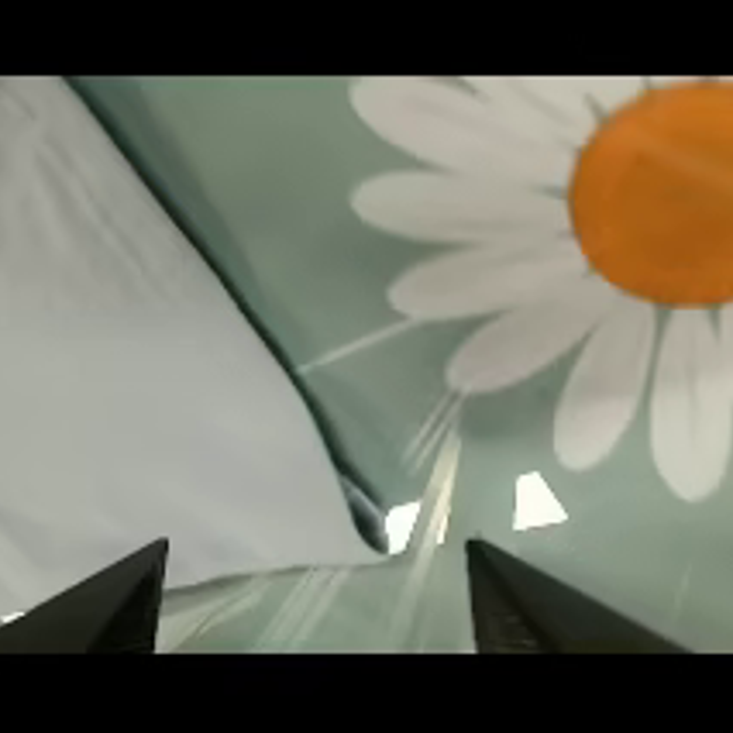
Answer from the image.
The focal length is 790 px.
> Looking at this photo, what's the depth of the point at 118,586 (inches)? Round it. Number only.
6
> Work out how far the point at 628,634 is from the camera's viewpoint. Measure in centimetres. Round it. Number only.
14
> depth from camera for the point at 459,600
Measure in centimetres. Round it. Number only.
24
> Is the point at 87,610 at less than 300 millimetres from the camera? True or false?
True
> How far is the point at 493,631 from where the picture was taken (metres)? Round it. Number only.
0.18
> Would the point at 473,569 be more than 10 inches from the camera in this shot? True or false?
False
